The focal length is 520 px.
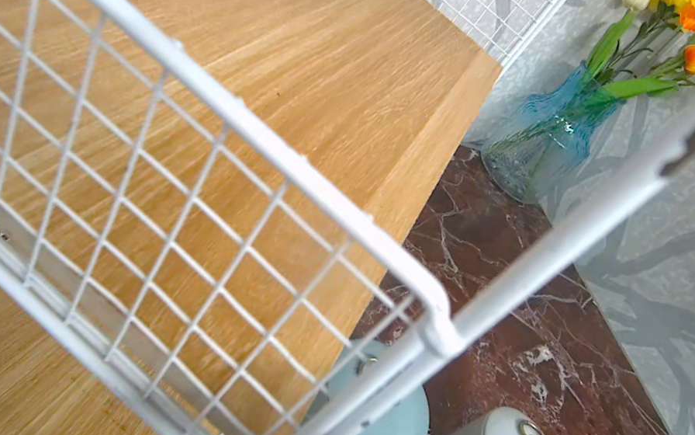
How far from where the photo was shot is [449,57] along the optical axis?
12.13 inches

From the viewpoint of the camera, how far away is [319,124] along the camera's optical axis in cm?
20.7

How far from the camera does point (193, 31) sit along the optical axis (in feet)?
0.65

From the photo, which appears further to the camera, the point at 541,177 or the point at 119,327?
the point at 541,177

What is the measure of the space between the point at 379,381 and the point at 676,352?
83.5 cm

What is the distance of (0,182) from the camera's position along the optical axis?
0.361 ft

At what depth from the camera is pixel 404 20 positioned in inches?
12.07

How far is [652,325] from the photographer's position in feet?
2.60

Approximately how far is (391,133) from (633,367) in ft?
2.16

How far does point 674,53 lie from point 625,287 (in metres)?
0.33

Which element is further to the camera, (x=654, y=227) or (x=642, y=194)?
(x=654, y=227)

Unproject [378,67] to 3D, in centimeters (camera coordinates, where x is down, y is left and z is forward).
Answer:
(-7.0, -1.5, 25.7)

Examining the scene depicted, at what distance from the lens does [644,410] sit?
0.68 meters

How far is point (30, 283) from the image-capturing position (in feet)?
0.40

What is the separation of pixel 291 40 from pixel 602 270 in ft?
2.57

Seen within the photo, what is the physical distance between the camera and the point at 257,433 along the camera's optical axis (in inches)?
4.89

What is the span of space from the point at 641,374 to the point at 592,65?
0.44 m

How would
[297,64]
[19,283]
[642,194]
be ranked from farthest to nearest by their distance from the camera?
[297,64], [19,283], [642,194]

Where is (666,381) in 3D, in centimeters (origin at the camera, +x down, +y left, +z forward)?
(22.0, -46.1, 77.1)

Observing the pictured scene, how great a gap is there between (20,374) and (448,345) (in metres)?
0.33

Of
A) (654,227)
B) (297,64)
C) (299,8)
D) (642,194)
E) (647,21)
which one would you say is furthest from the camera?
(654,227)

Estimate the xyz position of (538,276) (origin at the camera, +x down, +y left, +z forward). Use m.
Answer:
(0.007, -0.024, 0.067)

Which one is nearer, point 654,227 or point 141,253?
point 141,253
